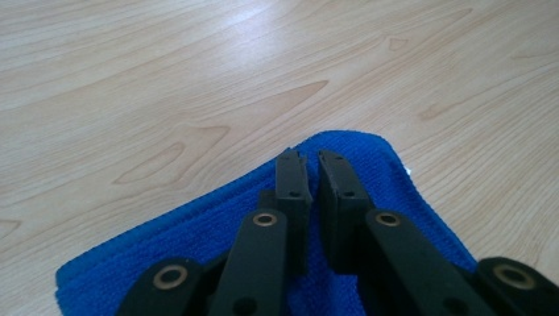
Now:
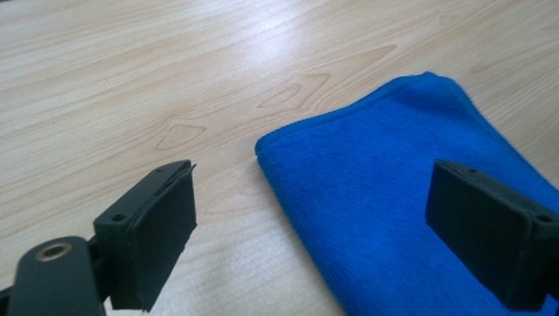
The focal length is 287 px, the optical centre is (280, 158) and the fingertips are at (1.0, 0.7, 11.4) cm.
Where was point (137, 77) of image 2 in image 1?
out of view
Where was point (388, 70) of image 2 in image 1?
[312, 118]
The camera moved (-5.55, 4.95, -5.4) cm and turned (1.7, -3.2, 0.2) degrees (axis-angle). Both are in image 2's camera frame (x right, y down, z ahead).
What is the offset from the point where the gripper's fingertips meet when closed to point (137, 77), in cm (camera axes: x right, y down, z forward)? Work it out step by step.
Same point in image 1: out of view, so can't triangulate
Depth ≈ 19.5 cm
Right of the camera = (x - centre x) * depth / focal length = (137 - 280) * 19.5 / 287 = -9.7 cm
Down from the camera = (y - centre y) * depth / focal length = (77 - 158) * 19.5 / 287 = -5.5 cm
Offset = (right, down, depth) - fingertips = (-9.7, -5.5, 19.5) - (1.0, 0.7, 11.4) = (-10.7, -6.2, 8.1) cm
If I closed now, would that point be between the fingertips? no
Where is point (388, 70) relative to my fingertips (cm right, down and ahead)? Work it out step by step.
Same point in image 1: (312, 118)
Lens distortion: small
Without the rotation = (312, 118) rotated by (-1.7, 3.2, -0.2) degrees = (328, 126)
Disparity in x = 328 - 388 = -60 px
Pixels from centre = 328 - 280 = 48 px
Depth = (focal length * move right - pixels from centre * move ahead) / disparity = (287 * (-5.55) - 48 * (-5.4)) / (-60) = (-1592.85 - (-259.2)) / (-60) = -1333.65 / (-60) = 22.2 cm
Right of the camera = (x - centre x) * depth / focal length = (388 - 280) * 22.2 / 287 = 8.4 cm
Down from the camera = (y - centre y) * depth / focal length = (70 - 158) * 22.2 / 287 = -6.8 cm
Offset = (right, down, depth) - fingertips = (8.4, -6.8, 22.2) - (1.0, 0.7, 11.4) = (7.4, -7.5, 10.8) cm
If I closed now, would that point be between the fingertips? no
